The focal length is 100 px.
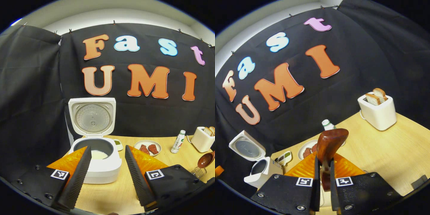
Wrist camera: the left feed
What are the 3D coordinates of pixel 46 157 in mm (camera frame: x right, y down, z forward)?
(-617, 569, 699)

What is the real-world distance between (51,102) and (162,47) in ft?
3.86

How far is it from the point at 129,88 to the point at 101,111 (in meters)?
0.41

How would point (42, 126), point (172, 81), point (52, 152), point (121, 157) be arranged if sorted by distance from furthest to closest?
point (52, 152)
point (42, 126)
point (172, 81)
point (121, 157)

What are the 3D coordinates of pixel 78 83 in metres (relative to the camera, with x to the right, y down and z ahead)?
(-0.297, -0.282, 0.939)

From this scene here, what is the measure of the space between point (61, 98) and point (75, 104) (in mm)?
624

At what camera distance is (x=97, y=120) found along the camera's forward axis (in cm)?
50.9

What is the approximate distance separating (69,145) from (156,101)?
1.17m

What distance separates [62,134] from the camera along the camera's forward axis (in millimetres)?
975

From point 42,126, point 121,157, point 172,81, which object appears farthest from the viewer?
point 42,126

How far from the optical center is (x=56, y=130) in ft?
2.89

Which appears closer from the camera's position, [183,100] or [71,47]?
[183,100]

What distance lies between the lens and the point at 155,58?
24.40 inches

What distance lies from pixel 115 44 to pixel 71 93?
28.37 inches

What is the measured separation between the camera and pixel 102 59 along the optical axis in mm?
778

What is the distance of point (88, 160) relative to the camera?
116 mm

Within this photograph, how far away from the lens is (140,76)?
0.71 m

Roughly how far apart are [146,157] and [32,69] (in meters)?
0.91

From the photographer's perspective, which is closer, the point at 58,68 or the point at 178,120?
the point at 178,120

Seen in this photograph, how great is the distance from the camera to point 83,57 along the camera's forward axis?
828 mm

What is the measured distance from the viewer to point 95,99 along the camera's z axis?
459mm

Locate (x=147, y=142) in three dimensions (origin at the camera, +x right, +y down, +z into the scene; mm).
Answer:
(316, 312, 658)

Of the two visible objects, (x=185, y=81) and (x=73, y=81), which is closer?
(x=185, y=81)
